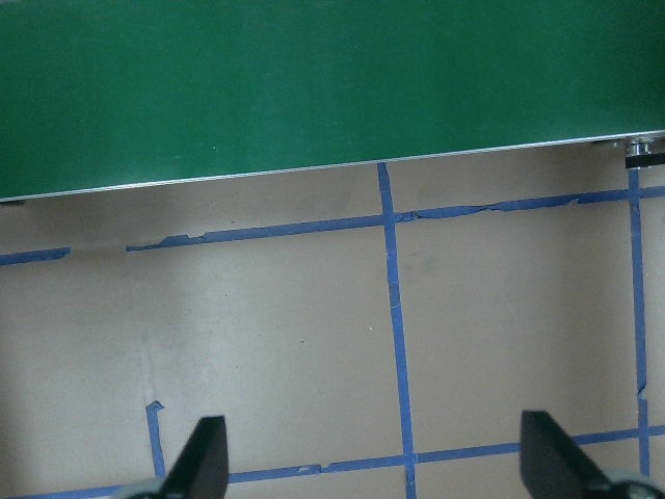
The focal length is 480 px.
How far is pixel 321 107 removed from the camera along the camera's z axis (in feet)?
1.242

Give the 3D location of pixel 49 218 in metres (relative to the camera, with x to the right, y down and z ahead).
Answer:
(-0.269, -0.028, 0.448)

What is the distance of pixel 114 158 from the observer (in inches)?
14.64

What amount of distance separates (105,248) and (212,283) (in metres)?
0.105

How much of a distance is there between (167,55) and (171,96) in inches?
1.20

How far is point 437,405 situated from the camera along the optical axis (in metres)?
0.473

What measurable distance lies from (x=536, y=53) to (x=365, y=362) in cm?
30.8

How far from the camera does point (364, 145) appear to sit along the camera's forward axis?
1.248ft

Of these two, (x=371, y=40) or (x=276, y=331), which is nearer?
(x=371, y=40)

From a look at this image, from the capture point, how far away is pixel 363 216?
45.6 cm

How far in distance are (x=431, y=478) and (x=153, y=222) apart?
36.9cm

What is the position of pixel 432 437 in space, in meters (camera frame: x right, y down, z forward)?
(0.095, 0.186, 0.475)

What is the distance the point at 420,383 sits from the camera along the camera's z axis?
47.0cm

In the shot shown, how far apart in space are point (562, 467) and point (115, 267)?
42.9 cm

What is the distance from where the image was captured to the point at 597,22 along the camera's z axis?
38.1cm

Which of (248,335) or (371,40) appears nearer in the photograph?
(371,40)

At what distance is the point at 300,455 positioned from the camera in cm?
47.3

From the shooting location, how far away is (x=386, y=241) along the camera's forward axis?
458 mm

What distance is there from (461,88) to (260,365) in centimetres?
30.7

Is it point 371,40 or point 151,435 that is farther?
point 151,435

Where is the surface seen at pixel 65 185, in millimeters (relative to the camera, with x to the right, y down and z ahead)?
(-210, -49, 371)
